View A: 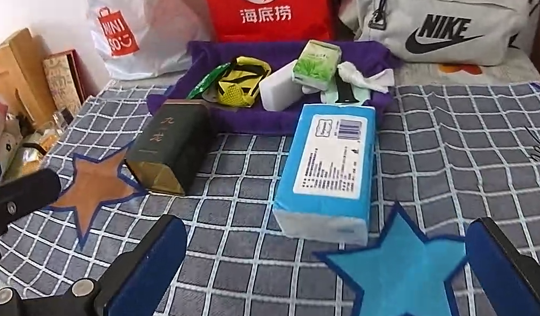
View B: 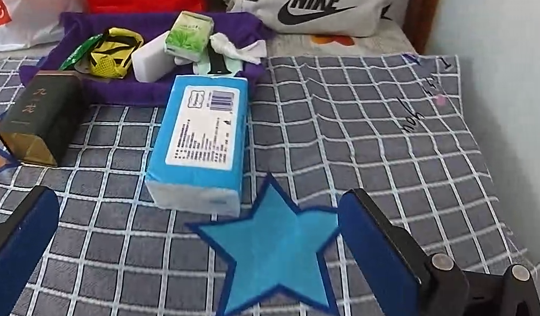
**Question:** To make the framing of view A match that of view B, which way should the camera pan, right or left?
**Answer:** right

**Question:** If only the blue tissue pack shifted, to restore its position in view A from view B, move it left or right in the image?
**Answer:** right

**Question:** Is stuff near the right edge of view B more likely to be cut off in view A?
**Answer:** yes

